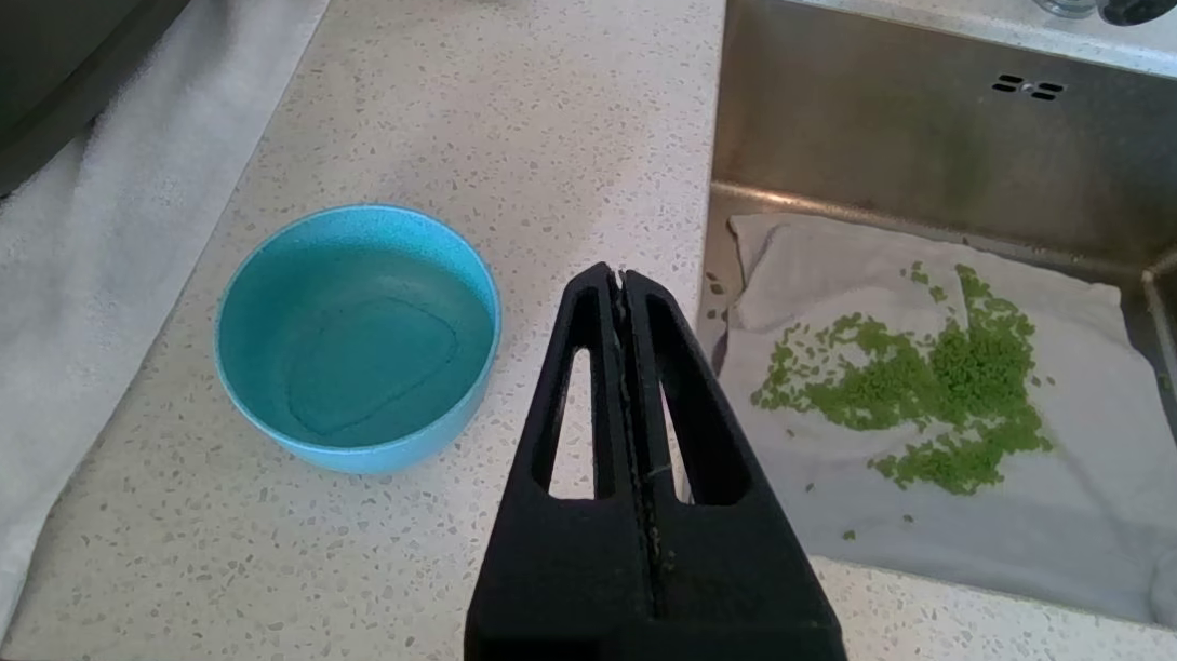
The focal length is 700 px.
Input: Compare the depth of the white cloth at (1074, 536) and the blue bowl. Which is farther?
Output: white cloth
Input: The blue bowl width, in inches? Digits only.
Output: 4.4
Input: How far is the blue bowl at (359, 314) located from the white cloth at (1074, 536), in inches? Digits only.
Output: 22.5
